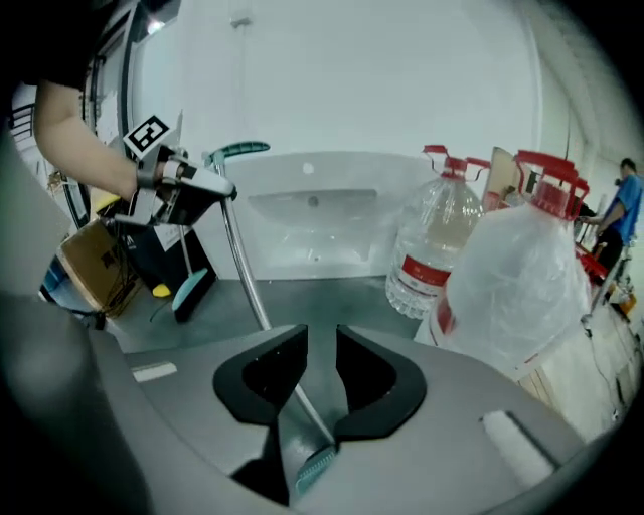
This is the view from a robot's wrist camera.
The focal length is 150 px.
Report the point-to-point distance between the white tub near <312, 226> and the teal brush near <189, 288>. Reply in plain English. Best guess: 58.8 centimeters.
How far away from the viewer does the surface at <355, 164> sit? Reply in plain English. Maybe 41.6 centimeters.
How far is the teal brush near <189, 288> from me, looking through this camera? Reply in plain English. It's 52.2 centimeters away.
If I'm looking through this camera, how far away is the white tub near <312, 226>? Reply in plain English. Around 55.6 centimeters.
